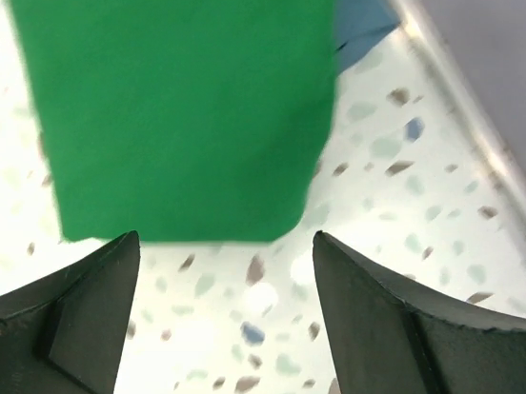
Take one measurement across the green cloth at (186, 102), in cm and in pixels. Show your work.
Actual size ~ 18.5 cm
Edges: (34, 102), (333, 102)
Size in the image = 333 - 34 = 299 px
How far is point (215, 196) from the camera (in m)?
0.244
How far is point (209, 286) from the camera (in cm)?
29.8
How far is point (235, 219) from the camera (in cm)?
25.1
